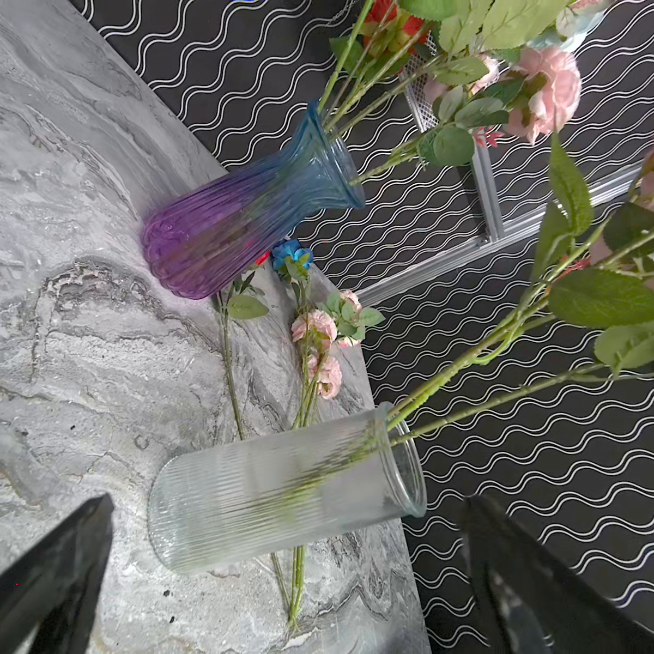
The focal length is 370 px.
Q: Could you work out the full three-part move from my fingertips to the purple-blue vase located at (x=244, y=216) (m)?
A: 0.037 m to the left, 0.003 m up, 0.289 m forward.
